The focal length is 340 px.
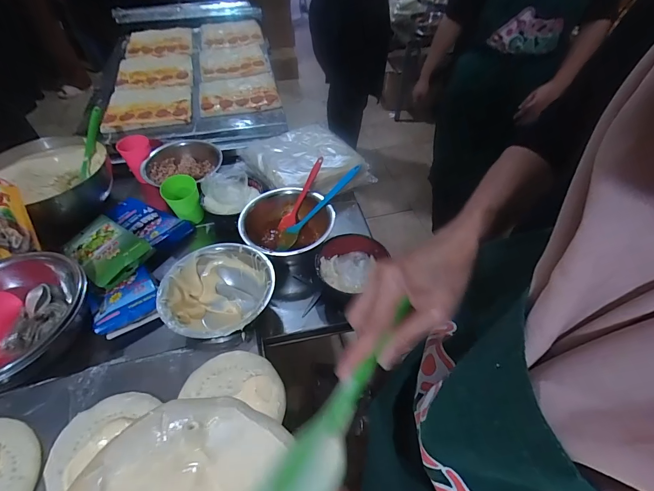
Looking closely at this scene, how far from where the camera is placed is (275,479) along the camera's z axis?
20.9 cm

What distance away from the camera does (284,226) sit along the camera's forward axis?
0.78 metres

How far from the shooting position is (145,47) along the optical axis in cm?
133.4

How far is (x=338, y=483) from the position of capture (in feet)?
0.62

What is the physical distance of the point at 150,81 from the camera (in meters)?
1.18

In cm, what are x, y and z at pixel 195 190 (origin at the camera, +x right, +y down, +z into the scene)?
(-29.9, -12.6, 77.1)

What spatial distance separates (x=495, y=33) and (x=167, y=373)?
123.7cm

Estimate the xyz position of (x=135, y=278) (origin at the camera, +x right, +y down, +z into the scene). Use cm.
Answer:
(-37.4, 6.5, 66.0)

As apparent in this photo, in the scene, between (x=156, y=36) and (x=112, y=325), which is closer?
(x=112, y=325)

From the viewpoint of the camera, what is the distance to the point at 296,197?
2.561 ft

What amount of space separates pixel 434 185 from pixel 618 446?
1379 millimetres

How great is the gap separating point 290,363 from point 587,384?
0.93 m

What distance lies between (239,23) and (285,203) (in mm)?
1170

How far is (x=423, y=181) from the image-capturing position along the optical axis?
2130mm

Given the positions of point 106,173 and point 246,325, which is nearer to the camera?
point 246,325

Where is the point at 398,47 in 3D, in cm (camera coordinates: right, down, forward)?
(51.3, -142.5, 244.3)

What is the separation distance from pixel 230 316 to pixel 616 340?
581 millimetres

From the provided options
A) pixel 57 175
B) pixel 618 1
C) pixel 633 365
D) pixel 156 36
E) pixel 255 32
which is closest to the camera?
pixel 633 365

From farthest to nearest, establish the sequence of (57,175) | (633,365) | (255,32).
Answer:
(255,32) > (57,175) > (633,365)

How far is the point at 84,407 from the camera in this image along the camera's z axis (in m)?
0.48

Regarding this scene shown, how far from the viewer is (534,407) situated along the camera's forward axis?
147 mm

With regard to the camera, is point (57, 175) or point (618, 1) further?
point (618, 1)

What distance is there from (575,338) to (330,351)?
89.8cm
